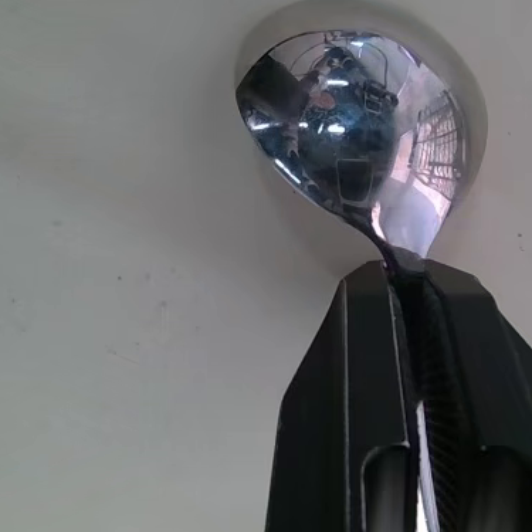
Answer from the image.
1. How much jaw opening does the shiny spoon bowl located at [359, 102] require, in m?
0.048 metres
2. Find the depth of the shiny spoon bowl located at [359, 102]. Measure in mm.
92 millimetres
